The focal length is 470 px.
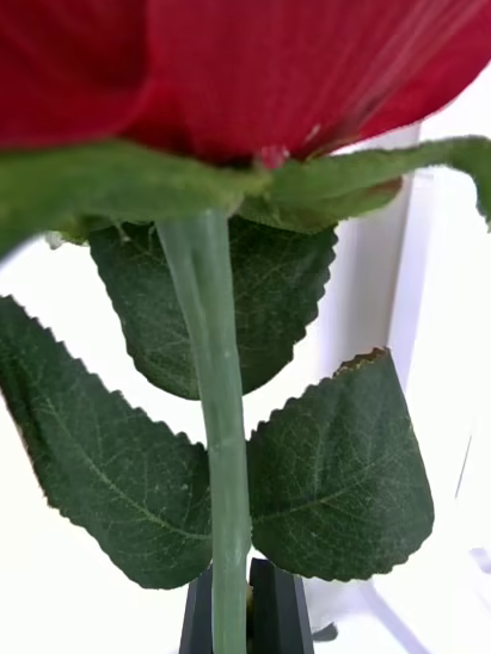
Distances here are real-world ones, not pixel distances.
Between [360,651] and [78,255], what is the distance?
371 mm

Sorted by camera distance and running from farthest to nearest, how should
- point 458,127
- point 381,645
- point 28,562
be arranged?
point 381,645
point 28,562
point 458,127

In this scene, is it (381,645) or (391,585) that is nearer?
(391,585)

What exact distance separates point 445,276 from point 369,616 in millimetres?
270

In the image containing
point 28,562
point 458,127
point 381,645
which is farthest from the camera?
point 381,645

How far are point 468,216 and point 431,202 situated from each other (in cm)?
2.3

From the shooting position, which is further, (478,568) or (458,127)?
(478,568)

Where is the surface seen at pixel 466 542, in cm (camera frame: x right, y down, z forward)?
(15.3, 15.0, 32.1)

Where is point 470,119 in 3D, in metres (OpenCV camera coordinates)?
(0.111, -0.102, 0.235)

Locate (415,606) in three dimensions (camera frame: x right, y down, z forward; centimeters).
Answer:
(10.4, 17.2, 28.2)

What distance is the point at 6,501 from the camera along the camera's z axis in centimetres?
26.2

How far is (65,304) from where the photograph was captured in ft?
0.758

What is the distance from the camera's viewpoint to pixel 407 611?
0.912 feet

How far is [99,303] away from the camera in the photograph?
0.234 m

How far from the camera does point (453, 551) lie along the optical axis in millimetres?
317

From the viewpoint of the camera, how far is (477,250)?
260mm

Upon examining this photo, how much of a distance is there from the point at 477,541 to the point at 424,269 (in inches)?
7.99

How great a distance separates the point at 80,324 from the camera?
0.773ft

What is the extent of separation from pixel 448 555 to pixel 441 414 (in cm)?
10.4

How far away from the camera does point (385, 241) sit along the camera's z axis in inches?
9.88

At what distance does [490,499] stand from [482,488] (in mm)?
13

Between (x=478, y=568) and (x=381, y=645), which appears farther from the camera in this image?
(x=381, y=645)

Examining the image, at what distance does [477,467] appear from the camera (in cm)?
31.0
